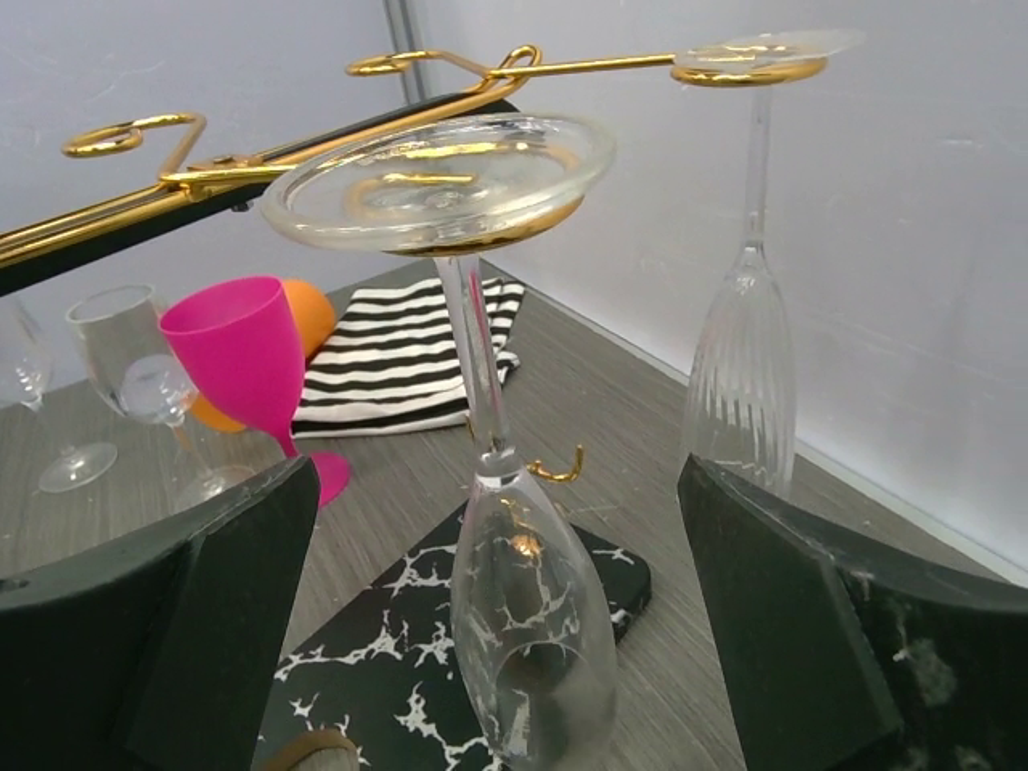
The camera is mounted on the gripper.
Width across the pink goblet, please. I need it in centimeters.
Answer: About 7.0cm.
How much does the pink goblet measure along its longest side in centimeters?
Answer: About 11.3cm.
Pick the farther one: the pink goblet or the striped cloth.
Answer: The striped cloth.
